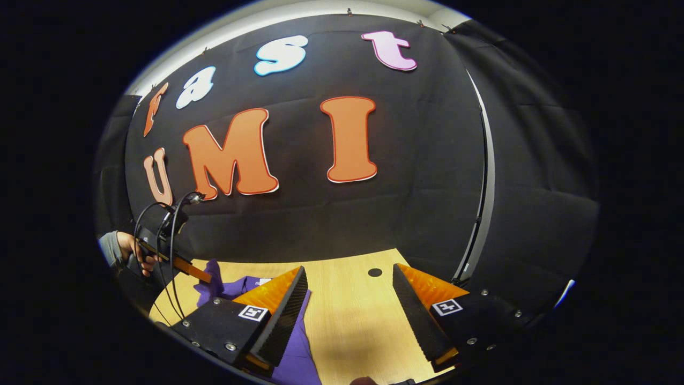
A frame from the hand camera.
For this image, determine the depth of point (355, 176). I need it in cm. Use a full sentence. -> Looking through the camera, point (355, 176) is about 55.0 centimeters away.
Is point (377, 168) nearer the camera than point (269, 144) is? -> Nope
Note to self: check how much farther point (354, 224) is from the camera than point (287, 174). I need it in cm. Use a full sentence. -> How much farther point (354, 224) is than point (287, 174) from the camera: 11.9 centimeters.
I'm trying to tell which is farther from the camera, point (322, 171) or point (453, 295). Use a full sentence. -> Of the pair point (322, 171) and point (453, 295), the one farther out is point (322, 171).
